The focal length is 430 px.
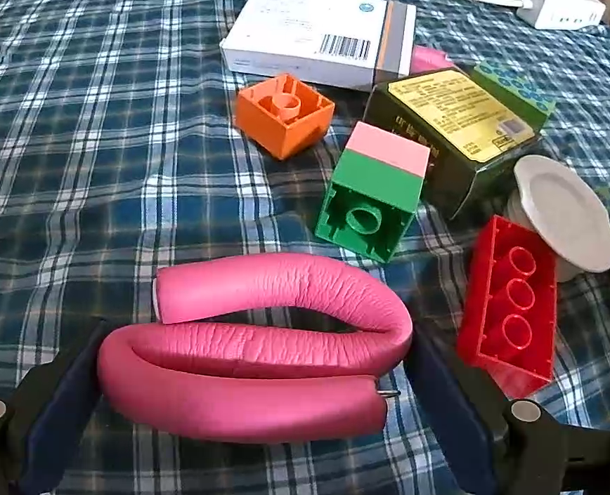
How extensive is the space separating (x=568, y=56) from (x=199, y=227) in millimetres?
405

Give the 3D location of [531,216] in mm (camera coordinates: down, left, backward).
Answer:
(-10, -93, -159)

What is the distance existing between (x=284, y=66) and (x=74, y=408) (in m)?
0.193

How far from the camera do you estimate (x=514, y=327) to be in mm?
137

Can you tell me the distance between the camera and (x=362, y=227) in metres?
0.157

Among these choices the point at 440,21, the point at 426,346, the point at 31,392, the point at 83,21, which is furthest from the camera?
the point at 440,21

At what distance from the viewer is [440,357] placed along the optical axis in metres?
0.098

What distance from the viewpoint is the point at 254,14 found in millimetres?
221

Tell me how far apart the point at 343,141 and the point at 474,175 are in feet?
0.226

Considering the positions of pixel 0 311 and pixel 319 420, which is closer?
pixel 319 420

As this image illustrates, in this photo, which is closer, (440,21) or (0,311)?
(0,311)

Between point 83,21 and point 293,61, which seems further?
point 83,21

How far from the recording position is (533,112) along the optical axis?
24.2 cm

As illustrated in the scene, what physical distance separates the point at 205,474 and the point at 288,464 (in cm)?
2.4

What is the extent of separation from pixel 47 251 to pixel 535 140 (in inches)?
8.71

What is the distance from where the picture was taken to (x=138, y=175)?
171 mm

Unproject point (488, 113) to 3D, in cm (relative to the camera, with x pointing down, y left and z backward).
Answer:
(-6.2, -9.0, -18.9)

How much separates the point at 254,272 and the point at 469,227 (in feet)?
0.375

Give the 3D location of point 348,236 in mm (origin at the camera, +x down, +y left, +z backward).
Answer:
(-4, -17, -163)

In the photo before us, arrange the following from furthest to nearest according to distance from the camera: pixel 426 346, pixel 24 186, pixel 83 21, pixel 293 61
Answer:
pixel 83 21, pixel 293 61, pixel 24 186, pixel 426 346

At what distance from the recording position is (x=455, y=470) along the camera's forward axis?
0.081 metres

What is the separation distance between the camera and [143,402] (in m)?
0.088

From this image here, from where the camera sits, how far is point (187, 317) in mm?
108
